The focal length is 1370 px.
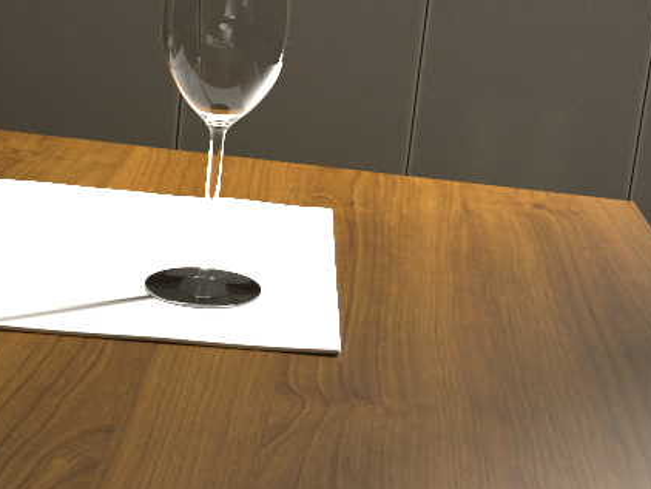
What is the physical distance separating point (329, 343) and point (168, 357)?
90 millimetres

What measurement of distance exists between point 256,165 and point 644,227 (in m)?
0.33

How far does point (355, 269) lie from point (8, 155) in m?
0.34

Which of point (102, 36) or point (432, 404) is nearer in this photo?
point (432, 404)

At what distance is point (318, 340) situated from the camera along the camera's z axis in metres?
0.78

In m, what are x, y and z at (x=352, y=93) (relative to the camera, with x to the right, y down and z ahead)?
(0.07, -0.38, 3.43)

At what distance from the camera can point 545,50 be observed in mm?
3378

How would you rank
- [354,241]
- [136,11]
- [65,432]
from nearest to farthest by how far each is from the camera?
[65,432]
[354,241]
[136,11]

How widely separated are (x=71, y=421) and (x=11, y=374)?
6 centimetres

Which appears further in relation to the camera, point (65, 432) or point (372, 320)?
point (372, 320)

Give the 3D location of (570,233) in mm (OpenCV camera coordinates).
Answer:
(192, -8, 1064)

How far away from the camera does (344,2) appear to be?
337 cm

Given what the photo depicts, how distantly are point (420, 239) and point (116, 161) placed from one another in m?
0.28

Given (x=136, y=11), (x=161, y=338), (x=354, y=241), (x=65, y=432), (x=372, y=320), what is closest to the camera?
(x=65, y=432)

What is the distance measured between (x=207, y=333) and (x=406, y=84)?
2691 millimetres

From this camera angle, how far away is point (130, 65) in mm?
3437

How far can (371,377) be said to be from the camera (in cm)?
75

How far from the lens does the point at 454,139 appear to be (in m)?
3.45

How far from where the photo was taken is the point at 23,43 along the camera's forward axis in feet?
11.3

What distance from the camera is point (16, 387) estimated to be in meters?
0.70

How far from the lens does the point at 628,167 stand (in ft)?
11.3

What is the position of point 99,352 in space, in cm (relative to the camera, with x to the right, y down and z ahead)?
(-12, 6, 75)

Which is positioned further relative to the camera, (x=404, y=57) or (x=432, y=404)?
(x=404, y=57)
